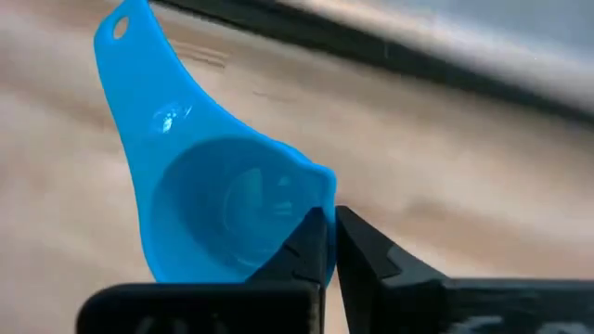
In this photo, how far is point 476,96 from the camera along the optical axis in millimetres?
197

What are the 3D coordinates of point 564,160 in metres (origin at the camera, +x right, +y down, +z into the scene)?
(0.167, -0.005, 0.190)

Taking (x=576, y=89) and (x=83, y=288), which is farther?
(x=83, y=288)

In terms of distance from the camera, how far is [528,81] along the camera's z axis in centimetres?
18.1

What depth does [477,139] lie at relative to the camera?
0.20 metres

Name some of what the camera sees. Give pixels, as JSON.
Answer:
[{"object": "light blue measuring cup", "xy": [209, 199]}]

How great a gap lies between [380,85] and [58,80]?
0.772 feet

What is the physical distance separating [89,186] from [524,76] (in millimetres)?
299

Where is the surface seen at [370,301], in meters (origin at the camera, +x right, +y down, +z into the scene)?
(0.014, 0.028, 0.063)

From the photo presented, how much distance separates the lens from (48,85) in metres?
0.22

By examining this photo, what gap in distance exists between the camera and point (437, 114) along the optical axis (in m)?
0.20

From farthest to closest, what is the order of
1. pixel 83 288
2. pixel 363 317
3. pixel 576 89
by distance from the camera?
pixel 83 288 > pixel 576 89 > pixel 363 317

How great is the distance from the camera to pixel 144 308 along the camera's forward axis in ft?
0.12

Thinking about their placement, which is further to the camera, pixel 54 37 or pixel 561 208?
pixel 54 37

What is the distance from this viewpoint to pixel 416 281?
0.06 metres

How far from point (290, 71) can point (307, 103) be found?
26 millimetres

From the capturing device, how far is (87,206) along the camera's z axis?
0.21m

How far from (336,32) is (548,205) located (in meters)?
0.18
